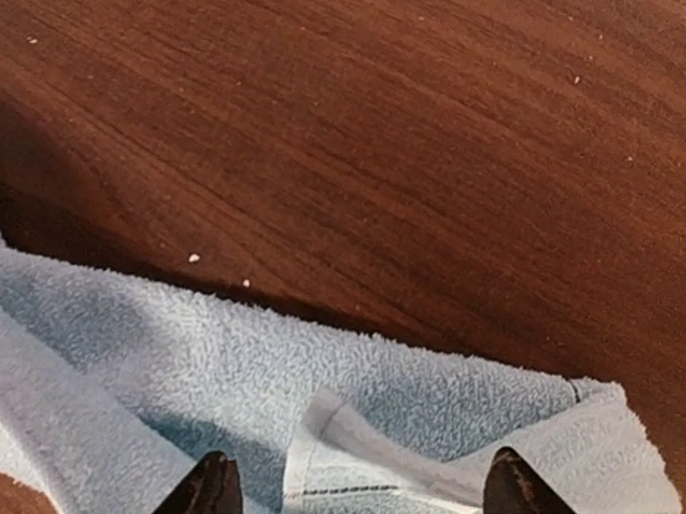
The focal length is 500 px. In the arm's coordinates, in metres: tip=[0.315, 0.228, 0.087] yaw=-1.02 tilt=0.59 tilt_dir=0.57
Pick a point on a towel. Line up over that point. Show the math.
Towel: pixel (87, 382)
Going straight down, the gripper lands at: (362, 408)
Error right in the picture ≈ -0.099 m
Error up in the picture ≈ 0.005 m
Picture right, in the arm's axes = (cos(yaw), sin(yaw)) = (cos(-1.02), sin(-1.02)) = (0.523, -0.852)
Picture up, in the arm's axes = (-sin(yaw), cos(yaw)) = (0.852, 0.523)
Move = error right × picture right + error up × picture up = -0.099 × (0.523, -0.852) + 0.005 × (0.852, 0.523) = (-0.048, 0.087) m
Goal = tip + move = (0.315, 0.228) + (-0.048, 0.087) = (0.267, 0.315) m
Length of the move = √((-0.048)² + 0.087²) = 0.099 m
Already lined up (within 0.02 m)? 0.099 ≥ 0.02, so no
